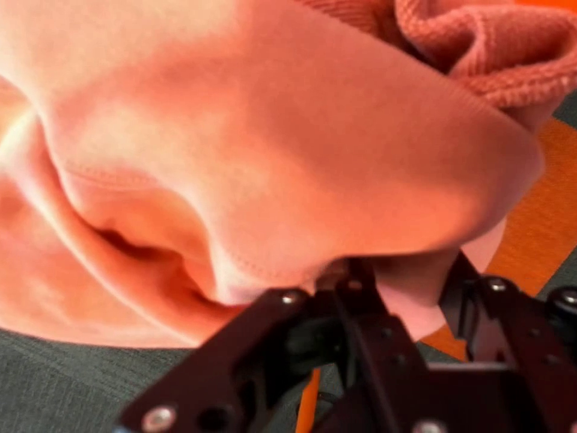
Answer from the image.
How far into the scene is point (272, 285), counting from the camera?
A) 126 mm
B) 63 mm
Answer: A)
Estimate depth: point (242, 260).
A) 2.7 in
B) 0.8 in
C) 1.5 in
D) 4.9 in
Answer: D)
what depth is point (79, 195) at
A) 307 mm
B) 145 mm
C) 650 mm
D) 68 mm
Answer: B)
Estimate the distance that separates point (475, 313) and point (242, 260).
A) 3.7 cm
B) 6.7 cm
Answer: B)
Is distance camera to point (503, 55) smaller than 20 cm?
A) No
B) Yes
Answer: B)
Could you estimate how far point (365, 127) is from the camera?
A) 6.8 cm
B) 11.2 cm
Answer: B)
